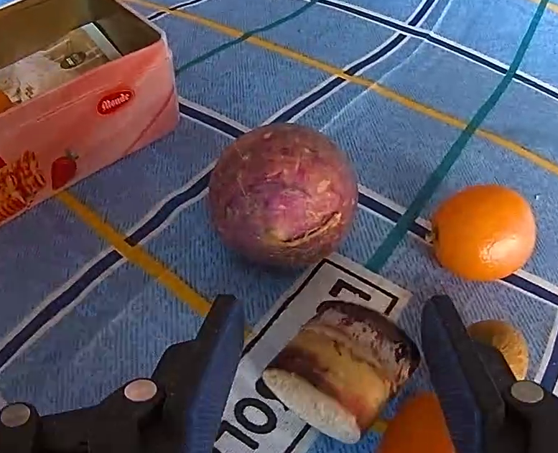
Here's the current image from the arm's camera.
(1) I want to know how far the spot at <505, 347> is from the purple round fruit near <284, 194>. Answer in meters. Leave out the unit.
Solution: 0.080
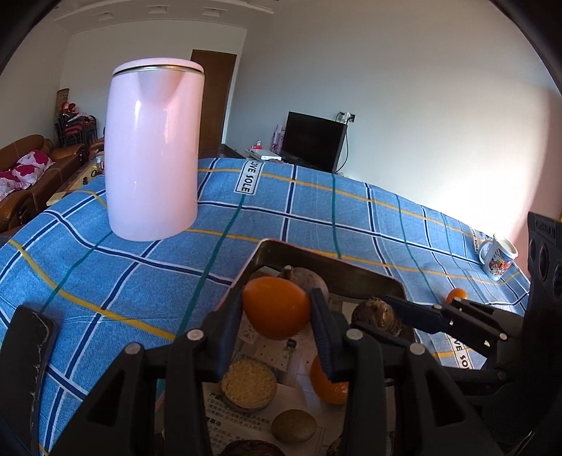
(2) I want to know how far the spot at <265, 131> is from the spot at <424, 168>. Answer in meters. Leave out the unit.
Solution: 2.203
